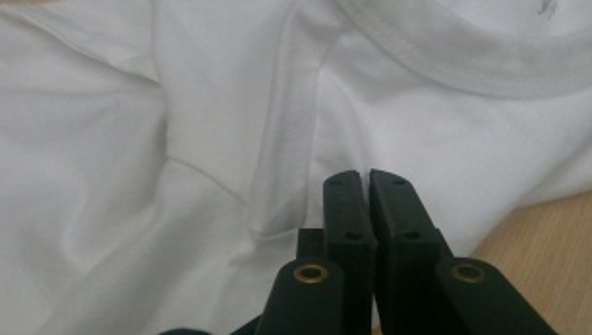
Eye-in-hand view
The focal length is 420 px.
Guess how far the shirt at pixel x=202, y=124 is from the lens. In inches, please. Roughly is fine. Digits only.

5

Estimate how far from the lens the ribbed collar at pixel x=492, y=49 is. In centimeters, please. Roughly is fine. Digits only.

14

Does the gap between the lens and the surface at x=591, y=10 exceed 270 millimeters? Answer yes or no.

no

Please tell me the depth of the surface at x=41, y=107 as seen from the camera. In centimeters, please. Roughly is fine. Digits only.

15

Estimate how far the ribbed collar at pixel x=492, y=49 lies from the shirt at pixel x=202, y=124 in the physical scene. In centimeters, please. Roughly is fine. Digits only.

10

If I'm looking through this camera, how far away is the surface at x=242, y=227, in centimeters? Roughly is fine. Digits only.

12

